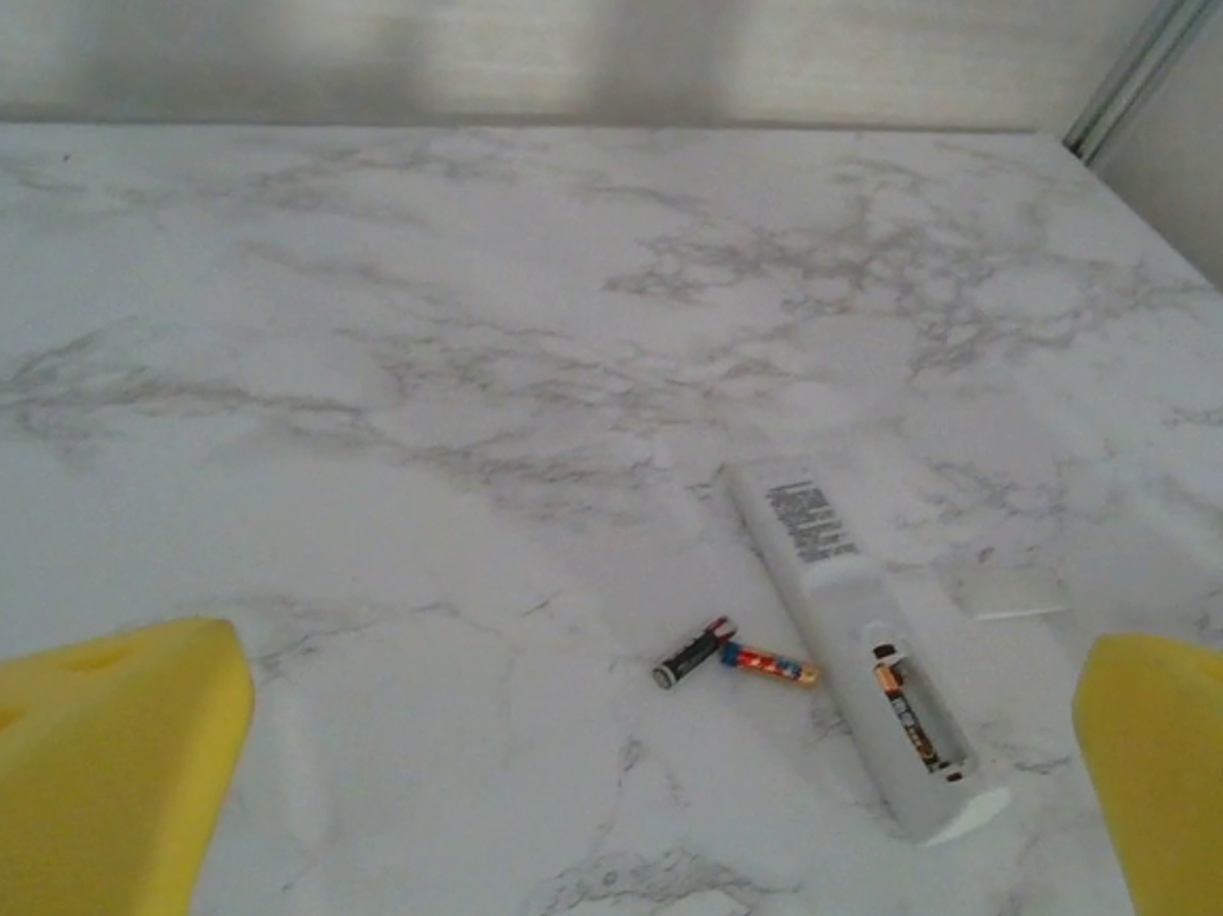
Depth reading at the long white plastic remote control at <918, 754>? Answer in a sentence.
That's 33.0 centimetres.
What's the biggest dimension of the long white plastic remote control at <918, 754>? Answer in a sentence.
My estimate is 18.2 centimetres.
